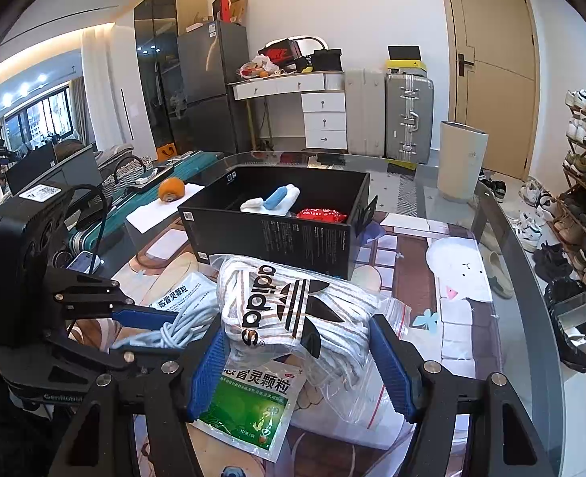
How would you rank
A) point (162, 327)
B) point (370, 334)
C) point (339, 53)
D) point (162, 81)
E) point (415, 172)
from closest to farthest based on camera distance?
point (370, 334) → point (162, 327) → point (415, 172) → point (339, 53) → point (162, 81)

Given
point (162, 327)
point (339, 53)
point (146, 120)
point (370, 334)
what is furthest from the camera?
point (146, 120)

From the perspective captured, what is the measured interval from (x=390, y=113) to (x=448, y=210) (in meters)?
1.543

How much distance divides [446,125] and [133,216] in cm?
59.5

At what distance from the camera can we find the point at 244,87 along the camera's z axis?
1.824 metres

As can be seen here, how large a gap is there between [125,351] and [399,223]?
1.070ft

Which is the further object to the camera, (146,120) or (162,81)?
(146,120)

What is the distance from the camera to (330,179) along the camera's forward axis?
0.282 metres

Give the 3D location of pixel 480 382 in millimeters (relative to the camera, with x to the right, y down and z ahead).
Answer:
(67, 50, 57)

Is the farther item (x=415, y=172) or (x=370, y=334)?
(x=415, y=172)

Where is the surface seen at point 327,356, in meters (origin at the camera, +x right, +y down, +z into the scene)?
(0.016, 0.055, 0.105)

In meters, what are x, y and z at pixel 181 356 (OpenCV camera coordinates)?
(-0.043, 0.044, 0.080)

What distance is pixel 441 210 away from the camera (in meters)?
0.332

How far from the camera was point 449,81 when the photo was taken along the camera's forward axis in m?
1.484

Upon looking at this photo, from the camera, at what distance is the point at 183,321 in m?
0.163

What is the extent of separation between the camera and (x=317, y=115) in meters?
1.775

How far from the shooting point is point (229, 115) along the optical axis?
2.012 meters

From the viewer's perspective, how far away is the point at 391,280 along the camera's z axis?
0.225 meters

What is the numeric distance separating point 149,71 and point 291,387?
329.9 centimetres

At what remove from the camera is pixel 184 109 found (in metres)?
2.234

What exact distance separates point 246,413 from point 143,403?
0.332 ft

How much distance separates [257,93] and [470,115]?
188.2cm

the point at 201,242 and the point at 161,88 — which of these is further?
the point at 161,88
